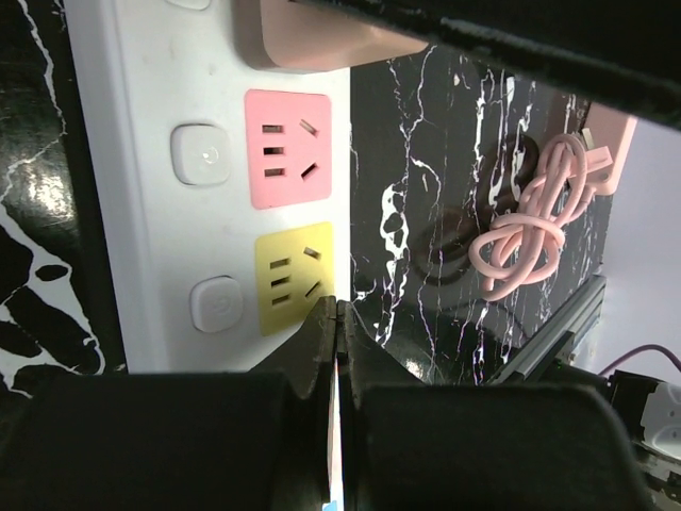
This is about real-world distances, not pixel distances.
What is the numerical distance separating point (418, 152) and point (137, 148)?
0.167 metres

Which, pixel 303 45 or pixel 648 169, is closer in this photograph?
pixel 303 45

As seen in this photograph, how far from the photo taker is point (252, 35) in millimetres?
108

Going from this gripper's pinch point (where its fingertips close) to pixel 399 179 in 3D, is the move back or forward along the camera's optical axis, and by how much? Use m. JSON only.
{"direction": "forward", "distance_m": 0.074}

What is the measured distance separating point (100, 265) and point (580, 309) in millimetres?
664

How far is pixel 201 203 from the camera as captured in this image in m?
0.110

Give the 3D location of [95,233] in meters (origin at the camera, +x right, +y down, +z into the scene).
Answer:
(-0.072, -0.008, 0.120)

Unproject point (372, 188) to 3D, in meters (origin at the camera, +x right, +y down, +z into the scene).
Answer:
(0.016, -0.035, 0.209)

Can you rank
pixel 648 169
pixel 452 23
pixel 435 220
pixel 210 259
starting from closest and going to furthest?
pixel 452 23, pixel 210 259, pixel 435 220, pixel 648 169

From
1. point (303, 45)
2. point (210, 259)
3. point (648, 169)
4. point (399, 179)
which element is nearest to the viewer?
point (303, 45)

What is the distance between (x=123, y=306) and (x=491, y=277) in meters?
0.223

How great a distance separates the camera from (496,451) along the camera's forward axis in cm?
3.1

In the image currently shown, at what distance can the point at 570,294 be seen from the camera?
1.837ft

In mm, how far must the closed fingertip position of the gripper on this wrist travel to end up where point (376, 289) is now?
81

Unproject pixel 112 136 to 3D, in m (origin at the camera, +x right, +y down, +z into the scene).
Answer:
(-0.054, -0.029, 0.097)

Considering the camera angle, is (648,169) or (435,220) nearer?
(435,220)

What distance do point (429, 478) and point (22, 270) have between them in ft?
0.388

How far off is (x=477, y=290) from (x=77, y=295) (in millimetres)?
277

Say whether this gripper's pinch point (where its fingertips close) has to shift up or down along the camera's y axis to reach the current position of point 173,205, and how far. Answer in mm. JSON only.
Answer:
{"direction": "up", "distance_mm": 33}

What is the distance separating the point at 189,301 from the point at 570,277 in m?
0.547

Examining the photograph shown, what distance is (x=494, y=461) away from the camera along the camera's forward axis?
0.100 feet

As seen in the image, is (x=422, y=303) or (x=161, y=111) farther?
(x=422, y=303)

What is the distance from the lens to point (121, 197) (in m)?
0.102

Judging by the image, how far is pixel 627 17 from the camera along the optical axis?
0.137ft

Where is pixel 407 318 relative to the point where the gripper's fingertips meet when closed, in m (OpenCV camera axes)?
(0.042, 0.018, 0.108)

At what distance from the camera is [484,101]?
0.277 m

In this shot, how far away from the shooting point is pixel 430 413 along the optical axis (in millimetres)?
40
